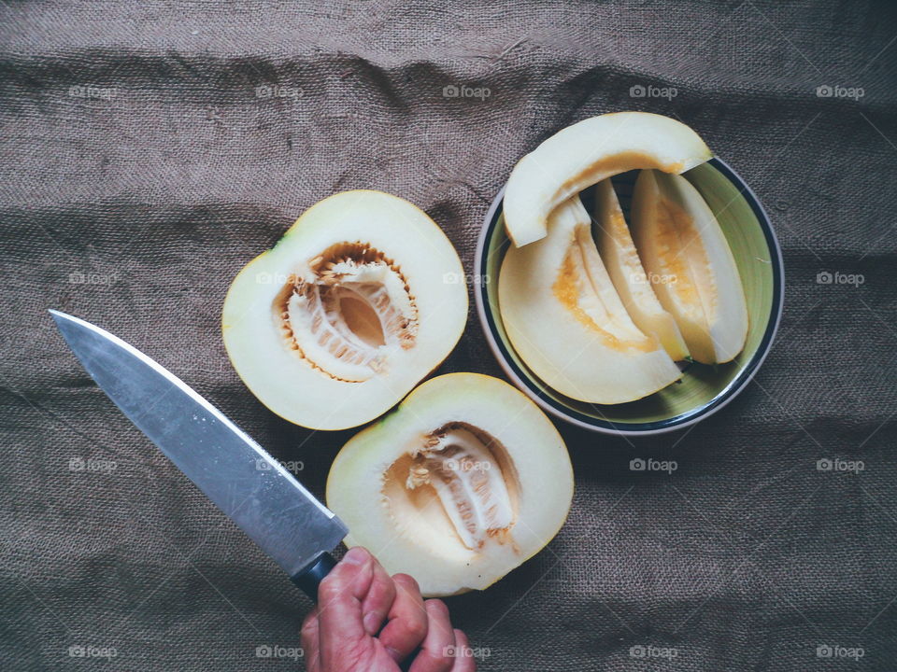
The ceramic bowl is roughly 17.4 centimetres across.
Going straight from the knife at pixel (212, 455) to the ceramic bowl at pixel (696, 376) covers 28.7 centimetres.
A gripper closing on the knife needs an opening of about 3.8 centimetres.
The z-distance from the camera to the knife is 47.6 centimetres.
